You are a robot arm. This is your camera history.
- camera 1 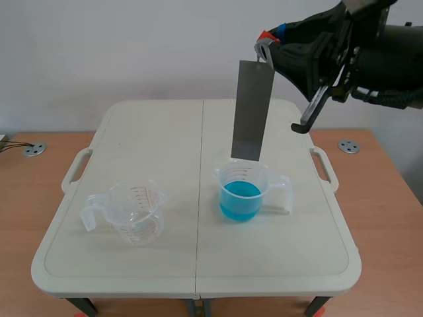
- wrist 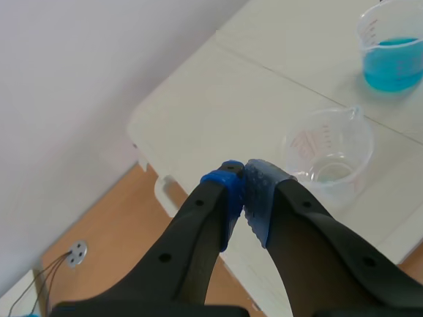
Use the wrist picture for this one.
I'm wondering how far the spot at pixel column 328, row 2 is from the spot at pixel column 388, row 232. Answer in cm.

About 44 centimeters.

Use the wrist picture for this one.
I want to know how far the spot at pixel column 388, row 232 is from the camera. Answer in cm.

About 30 centimeters.

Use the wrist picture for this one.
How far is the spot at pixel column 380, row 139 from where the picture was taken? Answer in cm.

About 36 centimeters.

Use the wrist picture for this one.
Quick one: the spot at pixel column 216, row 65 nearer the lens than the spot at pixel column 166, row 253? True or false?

False.

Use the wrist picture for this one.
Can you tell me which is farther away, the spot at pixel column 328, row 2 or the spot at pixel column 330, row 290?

The spot at pixel column 328, row 2.

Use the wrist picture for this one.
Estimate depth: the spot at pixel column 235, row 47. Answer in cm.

About 58 centimeters.

